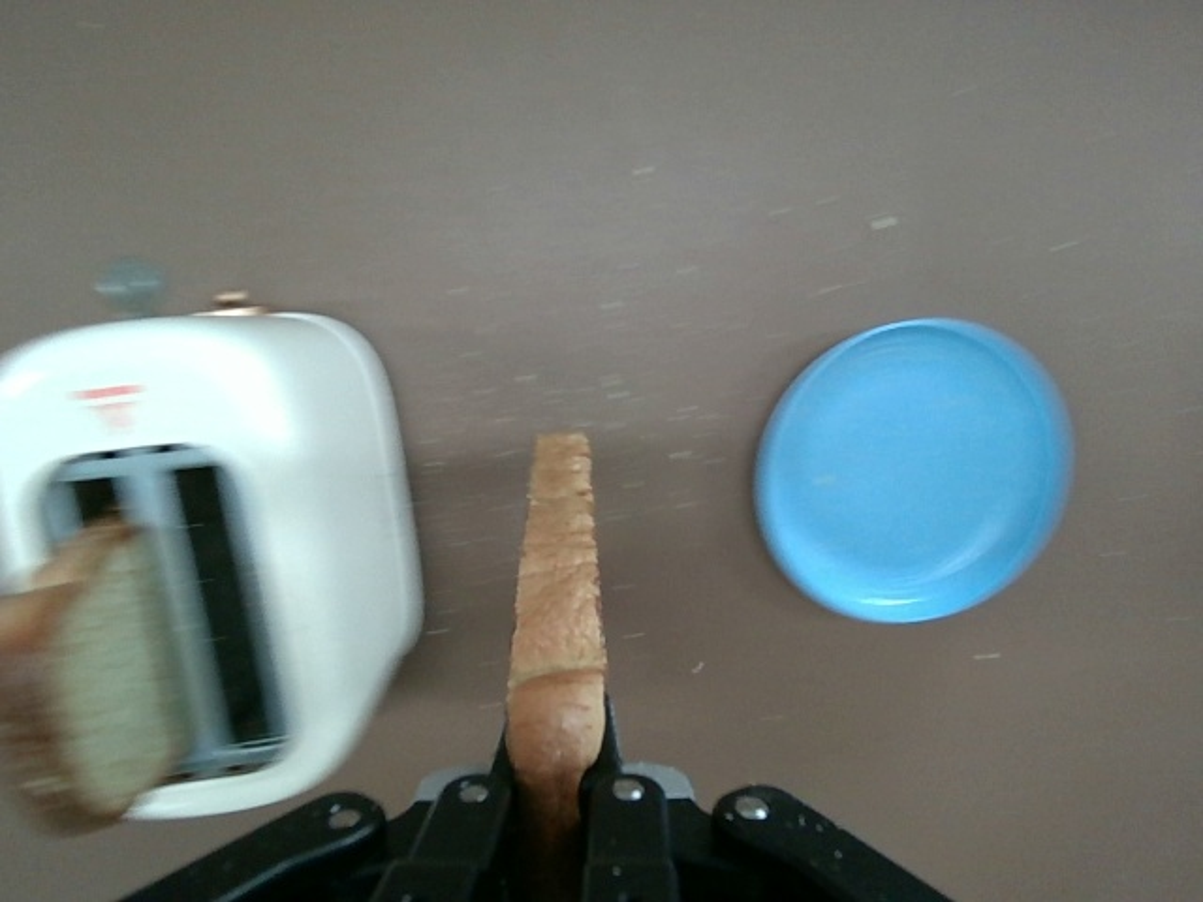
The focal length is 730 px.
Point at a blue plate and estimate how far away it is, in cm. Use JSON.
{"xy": [916, 459], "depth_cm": 47.6}
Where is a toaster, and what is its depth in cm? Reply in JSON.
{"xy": [239, 436], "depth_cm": 29.4}
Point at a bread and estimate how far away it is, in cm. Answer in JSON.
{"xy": [94, 733], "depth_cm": 26.5}
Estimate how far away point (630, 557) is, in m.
0.485
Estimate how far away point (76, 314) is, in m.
0.431
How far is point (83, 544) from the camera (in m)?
0.281
